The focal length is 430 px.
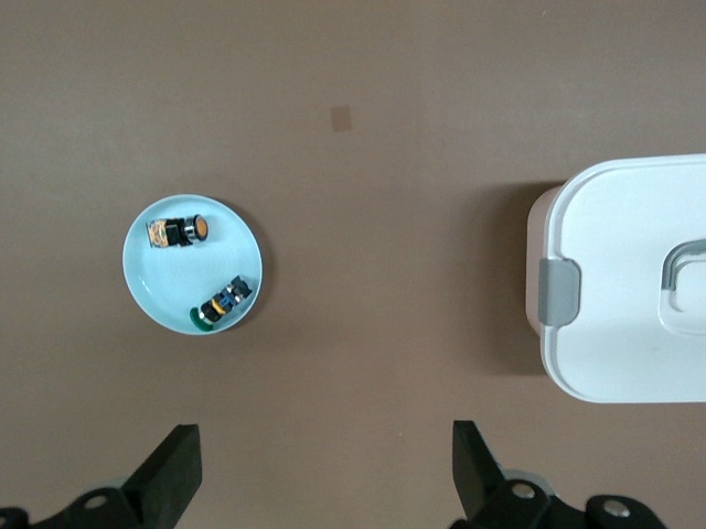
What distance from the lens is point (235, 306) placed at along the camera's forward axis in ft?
1.837

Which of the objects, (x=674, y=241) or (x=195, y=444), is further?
(x=674, y=241)

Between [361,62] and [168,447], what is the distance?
492 mm

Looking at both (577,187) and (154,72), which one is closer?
(577,187)

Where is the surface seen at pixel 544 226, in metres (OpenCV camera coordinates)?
(0.173, -0.039, 0.391)

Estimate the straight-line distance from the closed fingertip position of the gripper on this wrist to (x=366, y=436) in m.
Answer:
0.476

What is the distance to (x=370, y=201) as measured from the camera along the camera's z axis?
1.780ft

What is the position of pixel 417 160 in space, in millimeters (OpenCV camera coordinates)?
(76, -135, 530)

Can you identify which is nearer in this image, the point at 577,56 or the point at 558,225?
the point at 558,225

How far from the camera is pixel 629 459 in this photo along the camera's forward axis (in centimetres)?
59.0

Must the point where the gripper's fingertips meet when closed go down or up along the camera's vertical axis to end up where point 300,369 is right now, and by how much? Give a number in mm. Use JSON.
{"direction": "down", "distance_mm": 77}

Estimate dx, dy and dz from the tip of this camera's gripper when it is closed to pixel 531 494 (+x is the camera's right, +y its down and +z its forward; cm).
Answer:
(5.2, -0.8, -6.3)

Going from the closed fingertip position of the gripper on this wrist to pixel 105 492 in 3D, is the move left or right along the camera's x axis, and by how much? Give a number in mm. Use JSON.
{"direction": "left", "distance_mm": 52}

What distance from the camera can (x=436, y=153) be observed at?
0.527 metres

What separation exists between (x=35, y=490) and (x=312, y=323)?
1.684 feet

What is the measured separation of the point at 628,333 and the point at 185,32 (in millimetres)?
592

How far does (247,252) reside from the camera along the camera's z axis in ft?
1.835

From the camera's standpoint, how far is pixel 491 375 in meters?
0.578

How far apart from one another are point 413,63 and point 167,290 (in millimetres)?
431

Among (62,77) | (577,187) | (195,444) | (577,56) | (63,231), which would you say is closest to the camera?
(195,444)

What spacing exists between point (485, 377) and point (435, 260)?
0.177m

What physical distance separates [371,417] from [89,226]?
1.519 ft

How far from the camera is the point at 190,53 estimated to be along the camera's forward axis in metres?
0.520

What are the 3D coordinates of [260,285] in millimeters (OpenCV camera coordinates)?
(-126, 22, 566)

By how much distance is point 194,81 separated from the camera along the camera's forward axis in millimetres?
526

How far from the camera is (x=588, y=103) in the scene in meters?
0.507

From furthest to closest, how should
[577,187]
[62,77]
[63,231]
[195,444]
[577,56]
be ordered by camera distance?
[63,231]
[62,77]
[577,56]
[577,187]
[195,444]
